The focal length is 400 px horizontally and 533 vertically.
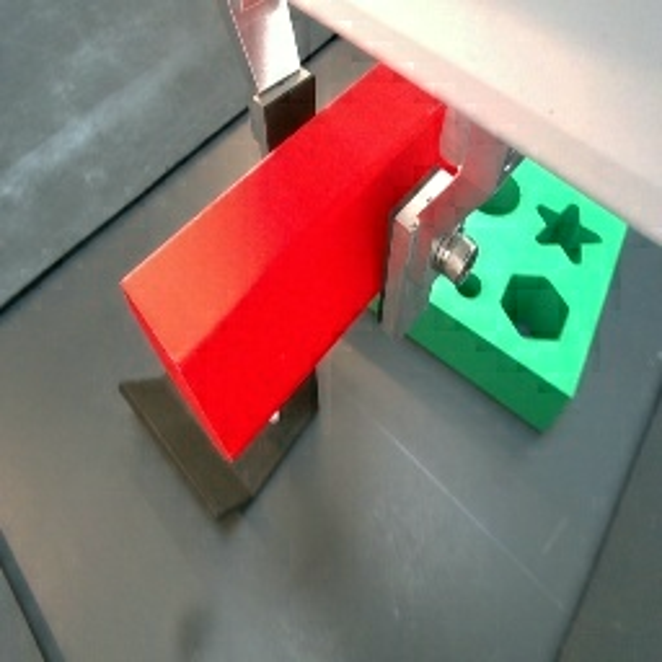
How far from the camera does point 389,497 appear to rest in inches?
12.18

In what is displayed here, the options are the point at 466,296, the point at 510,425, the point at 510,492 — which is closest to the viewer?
the point at 510,492

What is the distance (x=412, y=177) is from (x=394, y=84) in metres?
0.03

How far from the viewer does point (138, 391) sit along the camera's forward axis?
321mm

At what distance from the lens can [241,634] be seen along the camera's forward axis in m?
0.27

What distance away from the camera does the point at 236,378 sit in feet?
0.37

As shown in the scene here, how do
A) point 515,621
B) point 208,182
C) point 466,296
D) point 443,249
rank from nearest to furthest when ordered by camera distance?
point 443,249 < point 515,621 < point 466,296 < point 208,182

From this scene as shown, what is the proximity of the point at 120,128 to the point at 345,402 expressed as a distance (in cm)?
34.0

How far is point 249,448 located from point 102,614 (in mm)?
132

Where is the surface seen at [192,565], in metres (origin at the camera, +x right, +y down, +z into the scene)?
(-0.096, 0.129, 0.294)

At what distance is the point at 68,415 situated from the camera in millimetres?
349

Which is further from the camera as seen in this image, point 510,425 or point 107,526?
point 510,425

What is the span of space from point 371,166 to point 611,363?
333mm

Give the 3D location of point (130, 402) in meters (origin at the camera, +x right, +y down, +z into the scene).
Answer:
(-0.150, 0.041, 0.312)

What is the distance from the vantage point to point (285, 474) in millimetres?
320

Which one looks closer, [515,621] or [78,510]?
[515,621]

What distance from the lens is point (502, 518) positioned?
300mm

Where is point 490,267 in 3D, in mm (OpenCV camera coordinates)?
(139, -40, 337)

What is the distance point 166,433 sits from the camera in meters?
0.30

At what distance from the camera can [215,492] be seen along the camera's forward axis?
28.7 centimetres

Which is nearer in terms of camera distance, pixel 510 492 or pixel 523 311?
pixel 510 492

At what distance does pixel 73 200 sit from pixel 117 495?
0.25m

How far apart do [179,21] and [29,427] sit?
37.5 centimetres
